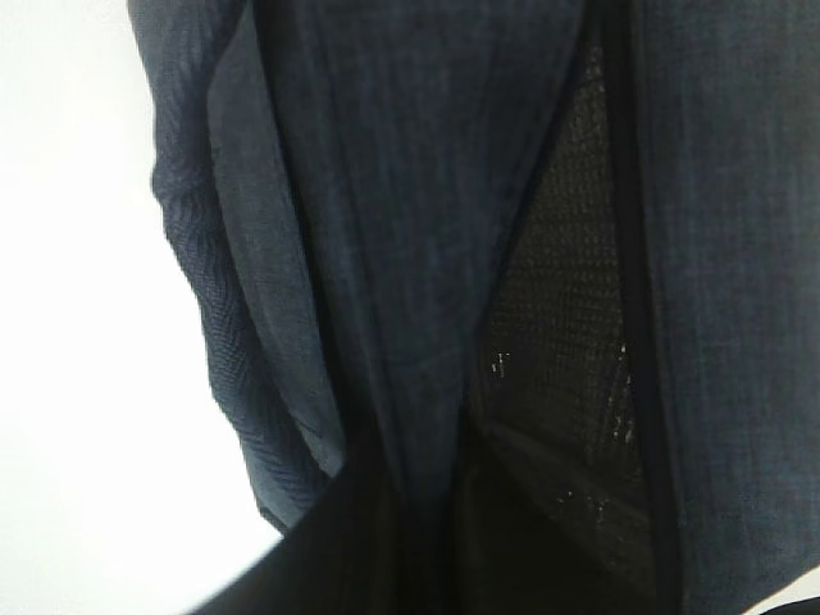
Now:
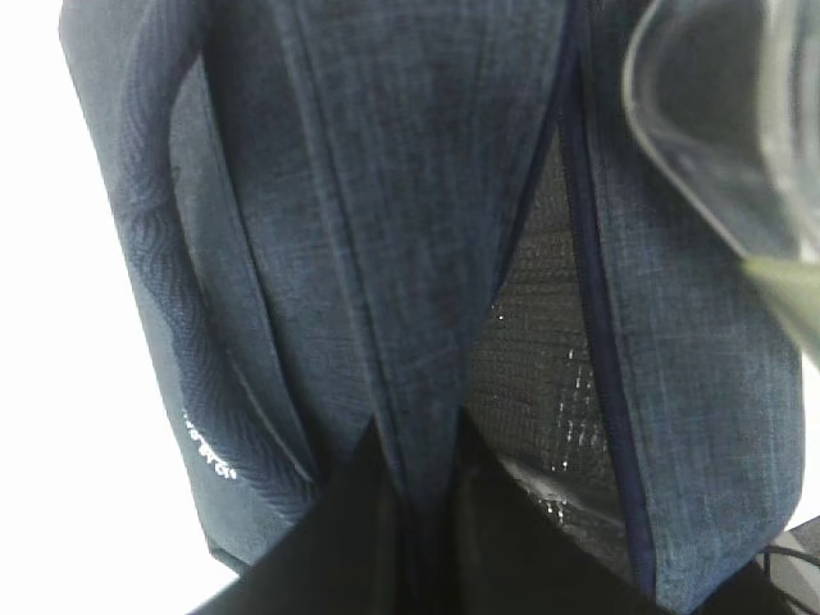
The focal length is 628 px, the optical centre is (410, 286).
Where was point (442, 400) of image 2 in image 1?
moved
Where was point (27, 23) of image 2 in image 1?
out of view
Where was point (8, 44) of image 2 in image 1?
out of view
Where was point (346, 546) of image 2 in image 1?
on the gripper
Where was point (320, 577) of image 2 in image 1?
on the gripper
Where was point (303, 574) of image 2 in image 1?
on the gripper
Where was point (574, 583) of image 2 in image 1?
on the gripper
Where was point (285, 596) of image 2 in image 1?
on the gripper
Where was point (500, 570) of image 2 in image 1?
on the gripper
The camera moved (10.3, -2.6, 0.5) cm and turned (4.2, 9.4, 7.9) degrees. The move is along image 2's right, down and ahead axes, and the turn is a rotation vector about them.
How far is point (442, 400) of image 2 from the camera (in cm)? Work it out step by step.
Match in image 1: it moved, so can't triangulate
Depth ≈ 8.9 cm
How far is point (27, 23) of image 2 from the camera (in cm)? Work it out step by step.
Match in image 1: out of view, so can't triangulate
Depth ≈ 23.7 cm
